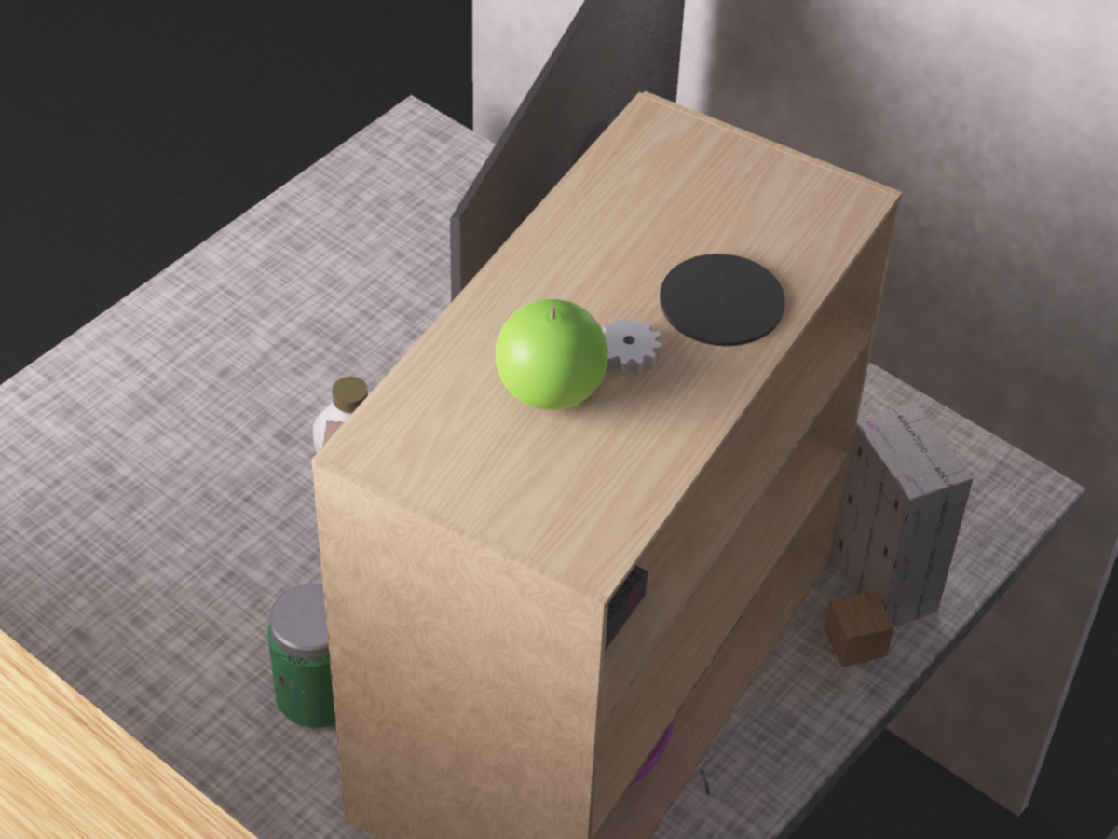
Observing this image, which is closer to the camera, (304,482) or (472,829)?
(472,829)

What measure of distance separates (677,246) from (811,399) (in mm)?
182

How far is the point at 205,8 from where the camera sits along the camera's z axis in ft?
11.546

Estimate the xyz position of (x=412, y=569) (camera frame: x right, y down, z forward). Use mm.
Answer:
(-96, 98, 1395)

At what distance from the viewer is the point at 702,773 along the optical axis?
1733 mm

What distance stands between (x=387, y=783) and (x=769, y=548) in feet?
1.169

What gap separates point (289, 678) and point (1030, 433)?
832 mm

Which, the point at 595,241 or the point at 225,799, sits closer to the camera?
the point at 595,241

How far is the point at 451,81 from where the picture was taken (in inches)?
134.28

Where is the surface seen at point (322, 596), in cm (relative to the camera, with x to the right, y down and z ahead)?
(-18.9, 14.2, 170.8)

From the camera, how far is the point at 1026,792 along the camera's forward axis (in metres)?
2.491

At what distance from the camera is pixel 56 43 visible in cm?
344.9

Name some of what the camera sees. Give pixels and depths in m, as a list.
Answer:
- coaster (722, 299): 1.479 m
- block (858, 628): 1.789 m

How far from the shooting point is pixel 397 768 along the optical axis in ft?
5.226

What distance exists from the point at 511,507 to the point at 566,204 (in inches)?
11.32

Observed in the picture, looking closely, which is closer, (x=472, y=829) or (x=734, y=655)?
(x=472, y=829)

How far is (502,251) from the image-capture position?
151.2cm

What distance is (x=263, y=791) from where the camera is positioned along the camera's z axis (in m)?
1.716
